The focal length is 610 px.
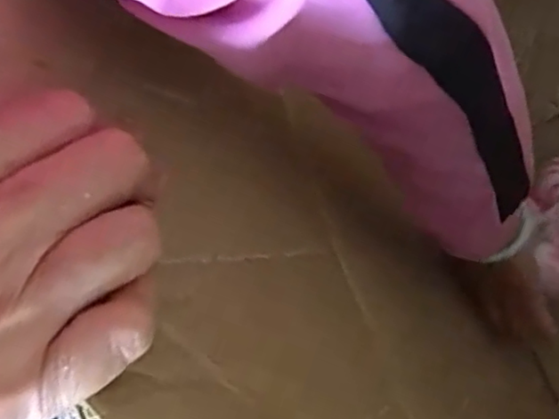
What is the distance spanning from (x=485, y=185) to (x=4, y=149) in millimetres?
241

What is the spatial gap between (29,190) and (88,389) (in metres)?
0.054

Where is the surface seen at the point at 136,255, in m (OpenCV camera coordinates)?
(-0.038, 0.012, 0.173)

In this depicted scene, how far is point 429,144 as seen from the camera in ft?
0.949

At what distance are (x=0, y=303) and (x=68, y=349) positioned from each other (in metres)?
0.020

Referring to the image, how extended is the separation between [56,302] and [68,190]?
3.1 cm

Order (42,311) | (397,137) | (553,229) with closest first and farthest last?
(42,311) → (397,137) → (553,229)

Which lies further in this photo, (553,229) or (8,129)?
(553,229)

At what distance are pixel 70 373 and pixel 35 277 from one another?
26 millimetres

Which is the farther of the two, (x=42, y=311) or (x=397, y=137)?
(x=397, y=137)

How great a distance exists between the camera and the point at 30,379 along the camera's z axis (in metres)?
0.165

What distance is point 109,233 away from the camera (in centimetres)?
17.4

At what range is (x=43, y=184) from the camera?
174 mm

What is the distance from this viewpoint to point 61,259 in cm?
16.8

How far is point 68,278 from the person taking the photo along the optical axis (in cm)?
16.7

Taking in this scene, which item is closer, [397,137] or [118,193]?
[118,193]

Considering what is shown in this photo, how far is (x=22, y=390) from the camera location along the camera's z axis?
0.538 feet

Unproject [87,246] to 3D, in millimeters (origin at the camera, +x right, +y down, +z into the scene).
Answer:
(-50, 9, 171)

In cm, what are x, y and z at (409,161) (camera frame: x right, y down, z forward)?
(6.9, -2.5, 31.4)

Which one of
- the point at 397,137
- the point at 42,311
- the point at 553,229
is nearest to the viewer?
the point at 42,311

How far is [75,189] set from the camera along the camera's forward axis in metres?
0.177

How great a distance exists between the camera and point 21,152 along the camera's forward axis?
17.6cm
